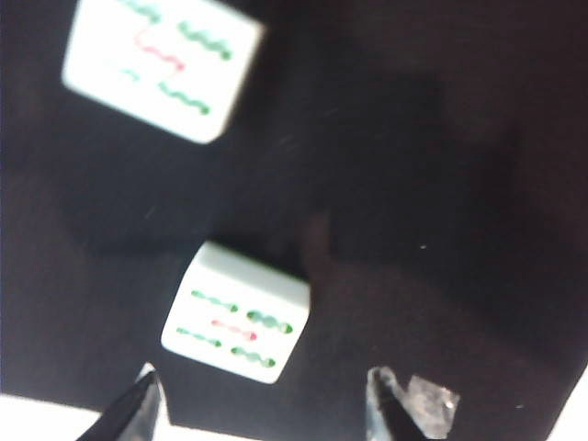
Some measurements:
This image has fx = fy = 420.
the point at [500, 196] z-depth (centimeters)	14.8
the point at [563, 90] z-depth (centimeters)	13.4
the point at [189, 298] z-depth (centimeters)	14.5
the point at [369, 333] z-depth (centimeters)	17.2
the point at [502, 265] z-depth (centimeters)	15.8
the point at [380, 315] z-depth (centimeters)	16.8
